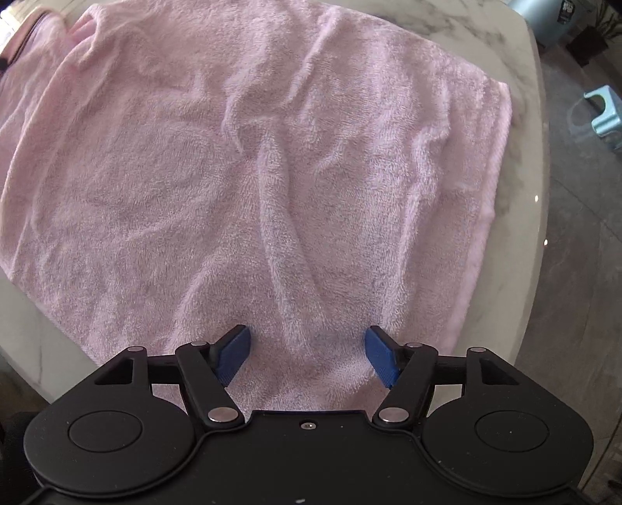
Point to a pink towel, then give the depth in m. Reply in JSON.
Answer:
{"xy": [271, 175], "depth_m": 0.147}

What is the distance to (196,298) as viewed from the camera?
0.458 feet

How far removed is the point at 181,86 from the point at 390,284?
0.165 metres

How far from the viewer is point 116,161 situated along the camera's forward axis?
0.132 metres

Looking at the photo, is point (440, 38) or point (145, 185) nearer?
point (145, 185)

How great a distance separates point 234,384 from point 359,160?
5.41 inches

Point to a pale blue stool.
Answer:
(606, 116)

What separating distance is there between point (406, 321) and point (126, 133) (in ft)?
0.634

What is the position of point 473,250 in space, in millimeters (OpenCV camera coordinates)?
(101, -1, 156)

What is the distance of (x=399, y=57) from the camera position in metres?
0.158

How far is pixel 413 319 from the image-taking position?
0.490 ft

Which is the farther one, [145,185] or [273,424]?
[145,185]

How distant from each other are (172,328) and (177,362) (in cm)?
7.0

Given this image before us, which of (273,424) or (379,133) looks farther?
(379,133)

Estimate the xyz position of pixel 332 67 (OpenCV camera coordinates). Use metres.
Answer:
(0.013, -0.112, 0.147)

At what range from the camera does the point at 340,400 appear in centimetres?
12.8

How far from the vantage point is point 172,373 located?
80mm

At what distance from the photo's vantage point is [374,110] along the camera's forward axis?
159 millimetres

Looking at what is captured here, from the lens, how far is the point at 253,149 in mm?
147

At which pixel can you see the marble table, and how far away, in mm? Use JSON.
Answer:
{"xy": [533, 163], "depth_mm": 168}
